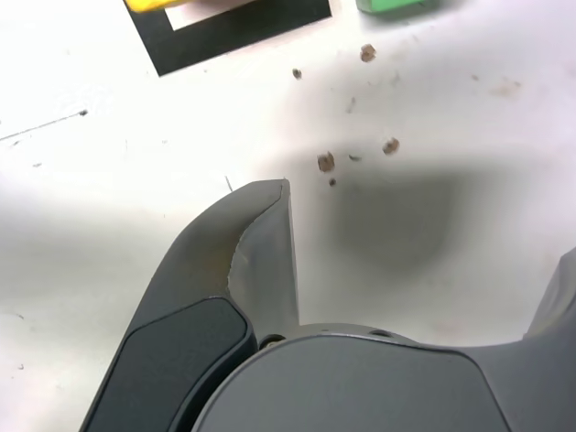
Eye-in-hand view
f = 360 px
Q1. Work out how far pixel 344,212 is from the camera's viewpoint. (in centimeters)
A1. 24.1 cm

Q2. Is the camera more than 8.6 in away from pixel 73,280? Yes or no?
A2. yes

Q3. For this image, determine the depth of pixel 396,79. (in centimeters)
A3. 19.5 cm

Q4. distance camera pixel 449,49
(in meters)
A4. 0.187 m

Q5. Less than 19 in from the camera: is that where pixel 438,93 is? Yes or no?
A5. yes

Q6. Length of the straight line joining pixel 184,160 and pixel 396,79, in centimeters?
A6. 13.3 cm

